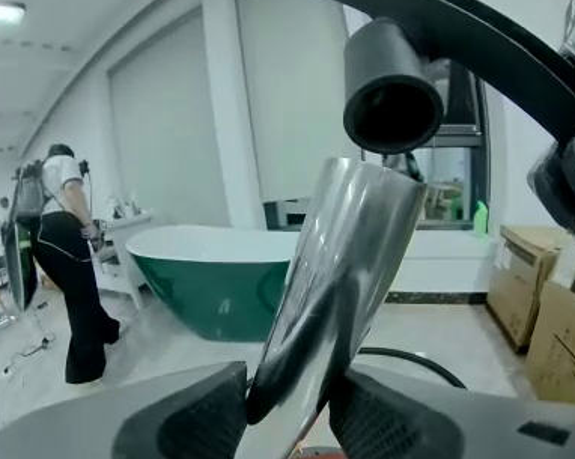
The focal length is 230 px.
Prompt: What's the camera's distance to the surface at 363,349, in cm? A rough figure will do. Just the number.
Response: 103

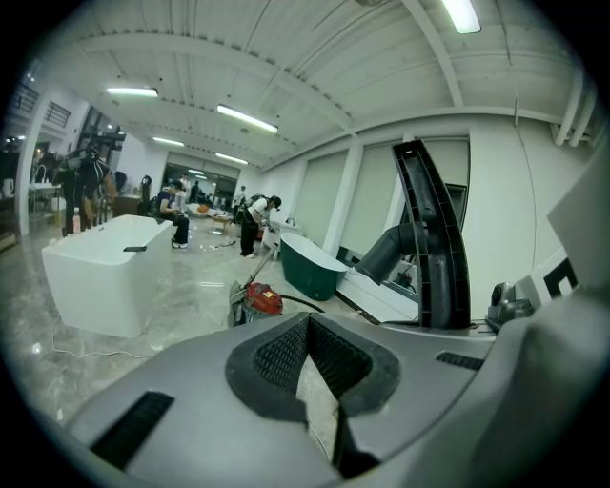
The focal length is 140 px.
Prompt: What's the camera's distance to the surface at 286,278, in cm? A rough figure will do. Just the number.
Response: 221

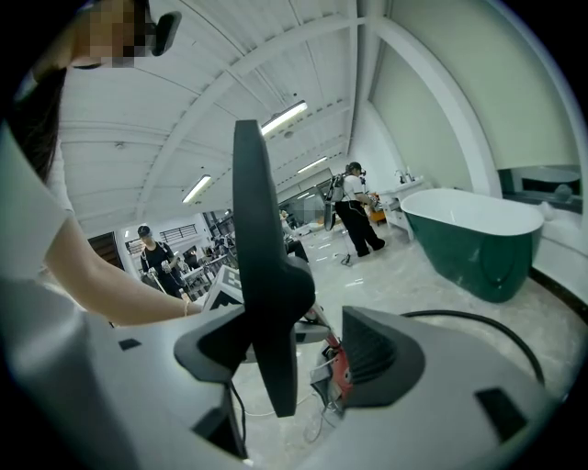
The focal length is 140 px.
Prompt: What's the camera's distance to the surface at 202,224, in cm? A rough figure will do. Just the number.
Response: 523

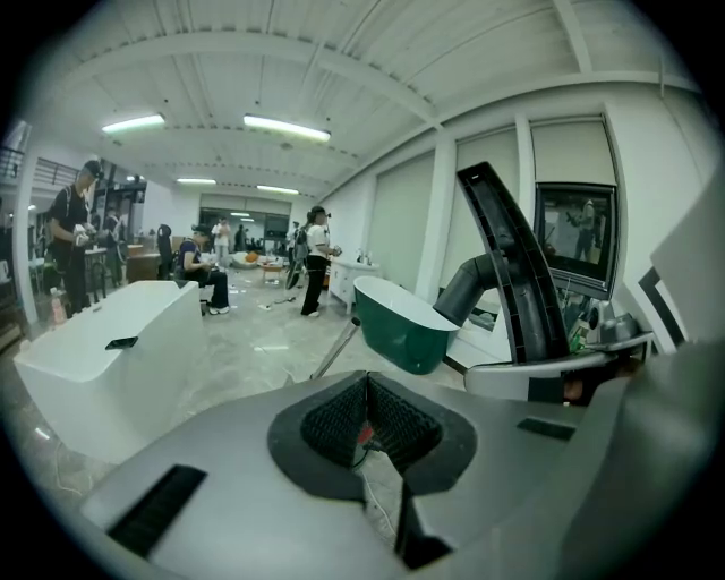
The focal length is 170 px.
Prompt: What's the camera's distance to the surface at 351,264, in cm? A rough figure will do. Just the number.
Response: 257

